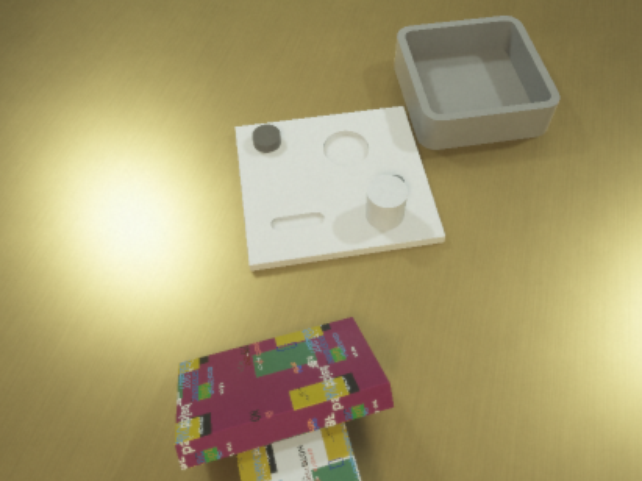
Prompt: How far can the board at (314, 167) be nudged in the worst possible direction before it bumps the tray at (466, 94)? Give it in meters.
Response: 0.005

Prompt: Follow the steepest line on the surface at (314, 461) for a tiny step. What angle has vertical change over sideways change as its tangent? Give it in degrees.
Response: 0

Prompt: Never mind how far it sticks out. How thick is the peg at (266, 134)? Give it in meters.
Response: 0.025

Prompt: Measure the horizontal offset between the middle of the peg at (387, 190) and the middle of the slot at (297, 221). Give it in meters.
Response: 0.071

